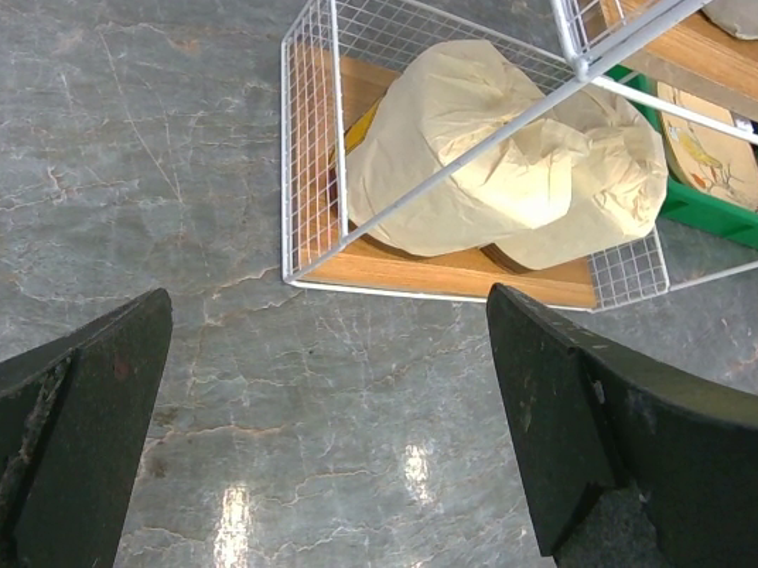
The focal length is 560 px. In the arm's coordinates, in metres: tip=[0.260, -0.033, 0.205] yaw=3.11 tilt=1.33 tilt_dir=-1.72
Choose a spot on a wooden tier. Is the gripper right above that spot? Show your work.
Wooden tier: at (365, 264)
Spot straight below the gripper: (173, 392)
Gap right in the picture ≈ 0.118 m
Gap up in the picture ≈ 0.092 m
Picture right, in the arm's axes = (cos(yaw), sin(yaw)) = (cos(3.11), sin(3.11)) = (-1.000, 0.032)
Picture up, in the arm's axes = (-sin(yaw), cos(yaw)) = (-0.032, -1.000)
Move = gap right × picture right + gap up × picture up = 0.118 × (-1.000, 0.032) + 0.092 × (-0.032, -1.000) = (-0.121, -0.088) m
Goal = tip + move = (0.260, -0.033) + (-0.121, -0.088) = (0.139, -0.121) m
Length of the move = √((-0.121)² + (-0.088)²) = 0.150 m
Lined up (within 0.02 m)? 0.150 ≥ 0.02, so no
